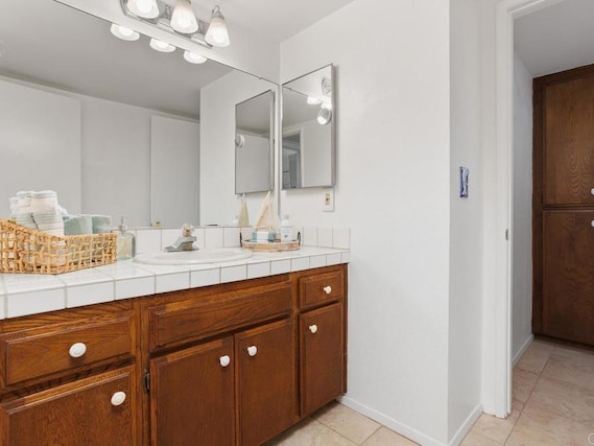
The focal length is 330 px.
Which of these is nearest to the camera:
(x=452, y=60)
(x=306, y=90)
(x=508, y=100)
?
(x=452, y=60)

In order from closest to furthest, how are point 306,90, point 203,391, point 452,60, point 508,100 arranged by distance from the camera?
point 203,391, point 452,60, point 508,100, point 306,90

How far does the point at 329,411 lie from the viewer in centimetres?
171

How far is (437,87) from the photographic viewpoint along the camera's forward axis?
1383 mm

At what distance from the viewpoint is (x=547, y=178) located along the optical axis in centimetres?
257

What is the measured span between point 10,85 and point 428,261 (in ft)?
5.81

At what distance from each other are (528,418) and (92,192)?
2325 mm

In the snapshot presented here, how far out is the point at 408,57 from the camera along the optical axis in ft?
4.85

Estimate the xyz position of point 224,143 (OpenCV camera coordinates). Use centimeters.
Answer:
(-41, -46, 192)

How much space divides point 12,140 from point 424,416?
6.52 ft

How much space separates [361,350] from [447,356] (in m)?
0.43

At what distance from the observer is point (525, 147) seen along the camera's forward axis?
245 centimetres

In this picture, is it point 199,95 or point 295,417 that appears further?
point 199,95

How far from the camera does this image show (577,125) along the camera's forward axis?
243 cm

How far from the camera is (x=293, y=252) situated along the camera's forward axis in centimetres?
162

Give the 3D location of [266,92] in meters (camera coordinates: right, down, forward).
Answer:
(-0.19, -0.81, 2.06)

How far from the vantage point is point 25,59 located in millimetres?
1273

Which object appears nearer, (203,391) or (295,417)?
(203,391)

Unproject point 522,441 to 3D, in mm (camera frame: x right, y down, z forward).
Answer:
(1020, 987, 1456)

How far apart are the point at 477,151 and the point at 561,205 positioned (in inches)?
57.8

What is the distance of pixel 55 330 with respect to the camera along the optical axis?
0.84 m

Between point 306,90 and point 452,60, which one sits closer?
point 452,60

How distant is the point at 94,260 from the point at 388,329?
4.15 ft
